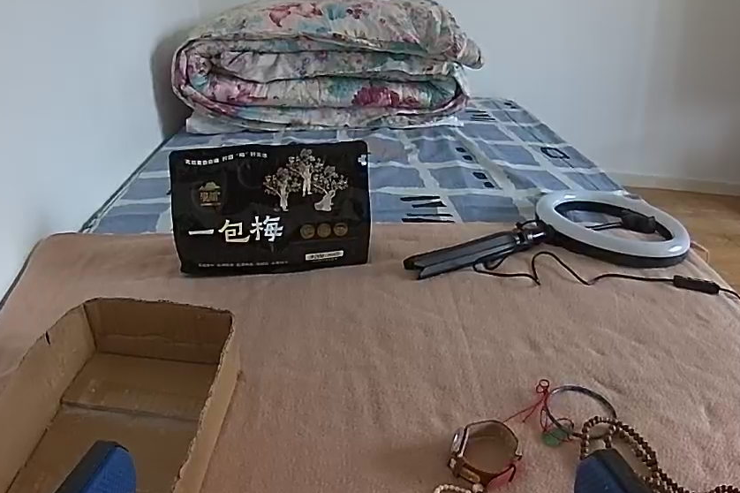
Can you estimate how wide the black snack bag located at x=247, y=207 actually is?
~5.9 inches
